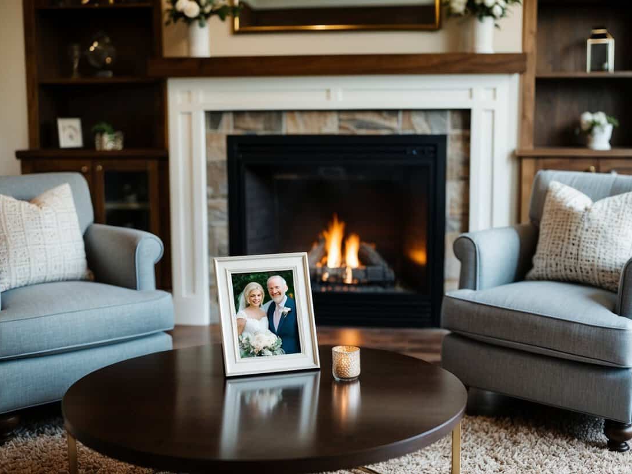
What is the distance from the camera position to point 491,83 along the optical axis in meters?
3.88

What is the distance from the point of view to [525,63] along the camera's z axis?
378cm

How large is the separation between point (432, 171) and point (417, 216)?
277mm

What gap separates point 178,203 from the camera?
4093mm

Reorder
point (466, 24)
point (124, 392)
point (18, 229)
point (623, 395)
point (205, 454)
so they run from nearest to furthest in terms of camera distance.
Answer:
1. point (205, 454)
2. point (124, 392)
3. point (623, 395)
4. point (18, 229)
5. point (466, 24)

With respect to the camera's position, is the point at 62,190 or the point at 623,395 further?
the point at 62,190

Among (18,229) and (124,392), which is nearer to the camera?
(124,392)

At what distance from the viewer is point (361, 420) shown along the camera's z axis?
1.78m

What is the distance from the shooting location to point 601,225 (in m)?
2.78

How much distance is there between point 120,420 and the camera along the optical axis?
1.77 meters

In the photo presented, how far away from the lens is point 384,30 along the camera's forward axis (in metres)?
4.02

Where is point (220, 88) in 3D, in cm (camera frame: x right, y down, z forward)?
(-50, -77, 400)

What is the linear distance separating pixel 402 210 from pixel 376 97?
67 centimetres

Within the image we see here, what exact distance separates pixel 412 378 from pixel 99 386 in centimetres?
84

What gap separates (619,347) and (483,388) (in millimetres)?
524

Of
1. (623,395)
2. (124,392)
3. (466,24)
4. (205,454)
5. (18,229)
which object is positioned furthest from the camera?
(466,24)

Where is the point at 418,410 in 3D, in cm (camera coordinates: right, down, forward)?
(25, 42, 184)

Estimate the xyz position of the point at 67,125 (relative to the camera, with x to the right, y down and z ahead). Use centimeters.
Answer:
(-143, -64, 440)

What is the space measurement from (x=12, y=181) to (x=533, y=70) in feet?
8.43

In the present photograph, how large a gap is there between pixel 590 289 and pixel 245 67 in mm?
2038

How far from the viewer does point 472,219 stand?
3.96 metres

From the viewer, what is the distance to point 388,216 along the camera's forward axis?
4293 millimetres

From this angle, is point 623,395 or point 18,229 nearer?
point 623,395
